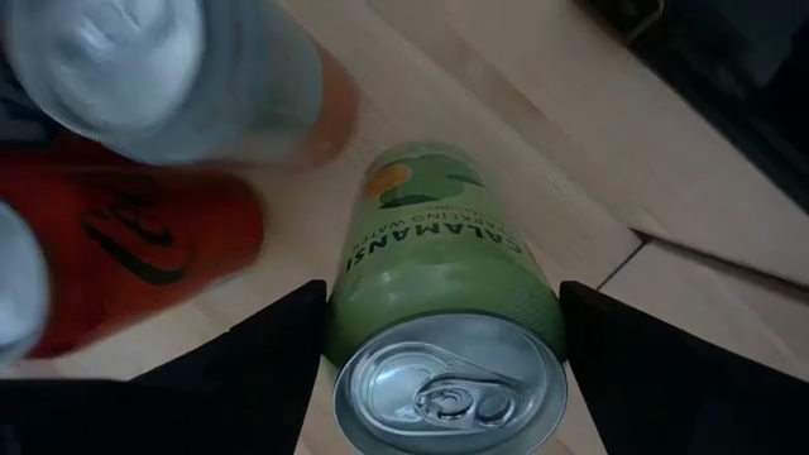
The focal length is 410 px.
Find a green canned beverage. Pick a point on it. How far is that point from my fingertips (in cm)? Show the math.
Where the fingertips would meet: at (445, 302), depth ≈ 11.0 cm
Green canned beverage: at (436, 253), depth ≈ 9.7 cm
Forward = object depth - fingertip depth = 9.7 - 11.0 = -1.3 cm
Right of the fingertips ≈ -0.3 cm
Down from the fingertips ≈ -1.4 cm
Straight-line distance = √(forward² + right² + down²) = √((-1.3)² + (-0.3)² + (-1.4)²) = 1.9 cm
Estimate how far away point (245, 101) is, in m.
0.116
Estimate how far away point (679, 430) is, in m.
0.064
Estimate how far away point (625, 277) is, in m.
0.246
